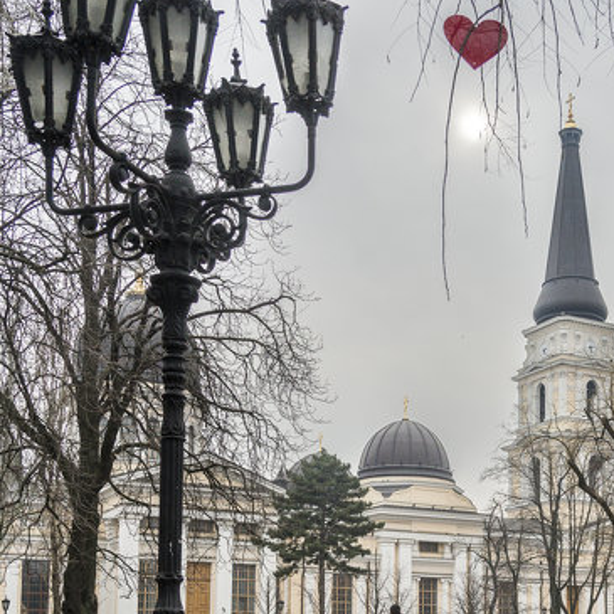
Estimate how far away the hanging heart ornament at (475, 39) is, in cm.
372.3
